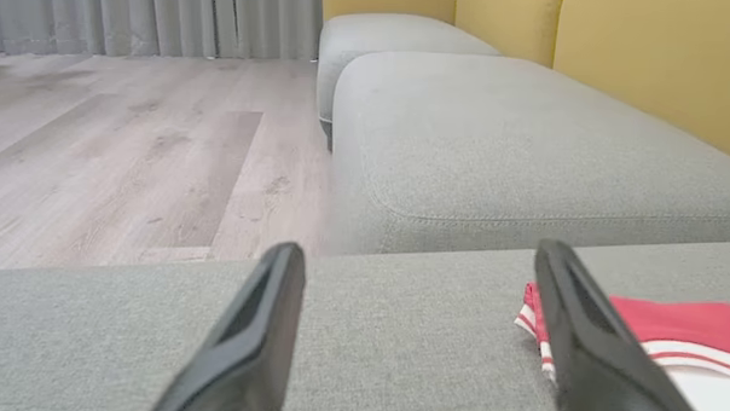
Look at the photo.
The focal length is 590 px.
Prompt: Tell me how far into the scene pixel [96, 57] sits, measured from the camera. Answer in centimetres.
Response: ~337.3 centimetres

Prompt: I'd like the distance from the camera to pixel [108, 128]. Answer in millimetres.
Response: ~2044 millimetres

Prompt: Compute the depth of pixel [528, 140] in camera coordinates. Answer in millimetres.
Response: ~736 millimetres

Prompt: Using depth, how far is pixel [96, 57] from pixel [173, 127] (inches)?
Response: ~63.5 inches

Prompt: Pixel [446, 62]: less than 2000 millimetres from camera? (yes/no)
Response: yes

